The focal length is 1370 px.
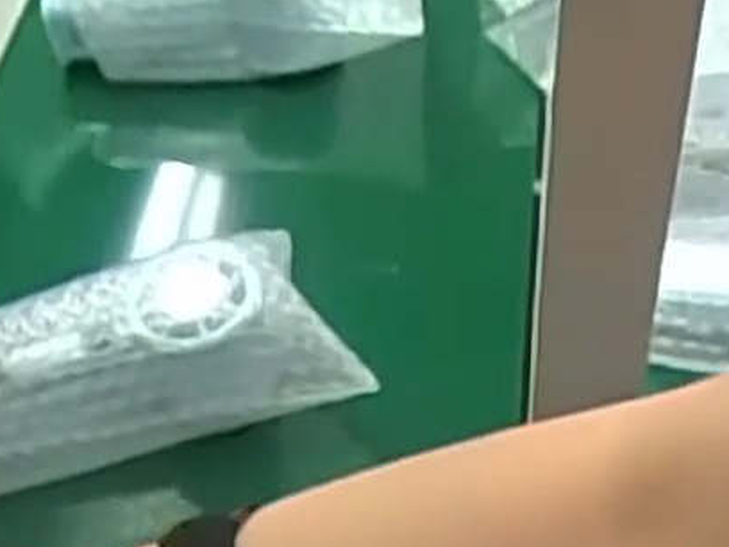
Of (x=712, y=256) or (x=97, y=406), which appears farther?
(x=712, y=256)

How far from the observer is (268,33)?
2.348ft

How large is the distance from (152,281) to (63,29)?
0.23 metres

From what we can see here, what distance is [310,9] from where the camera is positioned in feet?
2.31

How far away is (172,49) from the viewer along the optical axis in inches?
28.71

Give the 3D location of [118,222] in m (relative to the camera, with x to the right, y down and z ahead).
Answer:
(-0.202, -0.041, 1.136)

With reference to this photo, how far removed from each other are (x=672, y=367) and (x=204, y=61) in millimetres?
306

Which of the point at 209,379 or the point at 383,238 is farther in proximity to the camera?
the point at 383,238

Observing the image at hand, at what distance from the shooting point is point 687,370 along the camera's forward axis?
0.58 meters

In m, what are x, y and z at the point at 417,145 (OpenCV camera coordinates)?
(0.030, -0.071, 0.777)

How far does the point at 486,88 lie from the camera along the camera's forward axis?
75.9 centimetres

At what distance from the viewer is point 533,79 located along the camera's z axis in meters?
0.74

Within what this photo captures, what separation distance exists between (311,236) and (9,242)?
403 mm

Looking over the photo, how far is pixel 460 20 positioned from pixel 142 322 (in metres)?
0.29

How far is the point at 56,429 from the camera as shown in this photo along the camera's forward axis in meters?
0.54

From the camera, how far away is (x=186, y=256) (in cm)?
57.3

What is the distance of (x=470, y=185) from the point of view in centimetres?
78.3

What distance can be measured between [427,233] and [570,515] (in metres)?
0.48

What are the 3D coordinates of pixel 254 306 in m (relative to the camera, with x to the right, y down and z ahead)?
(-0.044, 0.014, 0.552)

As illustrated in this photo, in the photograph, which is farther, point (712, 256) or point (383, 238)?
point (383, 238)

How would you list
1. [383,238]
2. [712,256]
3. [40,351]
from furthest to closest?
[383,238]
[712,256]
[40,351]

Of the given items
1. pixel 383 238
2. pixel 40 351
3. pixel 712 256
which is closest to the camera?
pixel 40 351

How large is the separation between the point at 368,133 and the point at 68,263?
1.513 ft
